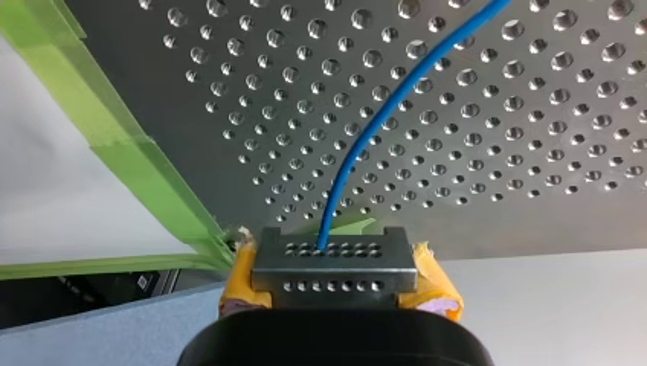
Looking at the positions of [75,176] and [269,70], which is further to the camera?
[75,176]

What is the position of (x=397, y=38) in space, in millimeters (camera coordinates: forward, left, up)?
(204, -32, 69)

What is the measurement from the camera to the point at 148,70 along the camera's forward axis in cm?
23.3

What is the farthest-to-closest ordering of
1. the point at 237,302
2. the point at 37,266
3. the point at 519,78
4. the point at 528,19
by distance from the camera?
the point at 37,266 → the point at 519,78 → the point at 528,19 → the point at 237,302

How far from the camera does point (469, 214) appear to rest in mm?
292

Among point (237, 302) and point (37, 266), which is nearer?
point (237, 302)

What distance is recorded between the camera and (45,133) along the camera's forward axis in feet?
0.915

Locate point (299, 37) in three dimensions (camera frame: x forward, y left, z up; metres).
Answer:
(0.208, 0.012, 0.072)

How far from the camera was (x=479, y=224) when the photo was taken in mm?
300

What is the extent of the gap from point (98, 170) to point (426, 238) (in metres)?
0.223

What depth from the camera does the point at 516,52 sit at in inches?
7.97

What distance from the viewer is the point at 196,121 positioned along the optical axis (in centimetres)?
25.6

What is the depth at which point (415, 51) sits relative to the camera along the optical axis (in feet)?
0.688

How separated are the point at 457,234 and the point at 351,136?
0.112 metres

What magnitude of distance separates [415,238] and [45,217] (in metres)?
0.283

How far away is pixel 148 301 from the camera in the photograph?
1.300ft

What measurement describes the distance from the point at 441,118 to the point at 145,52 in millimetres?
150

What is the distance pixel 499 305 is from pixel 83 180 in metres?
0.342

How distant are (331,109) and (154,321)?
10.70 inches

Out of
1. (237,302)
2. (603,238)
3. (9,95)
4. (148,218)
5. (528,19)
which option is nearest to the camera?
(237,302)

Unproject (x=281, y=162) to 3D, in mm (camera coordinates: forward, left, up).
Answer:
(274, 26, 20)

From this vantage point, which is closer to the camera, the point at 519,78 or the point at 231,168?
the point at 519,78

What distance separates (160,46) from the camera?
0.221 meters
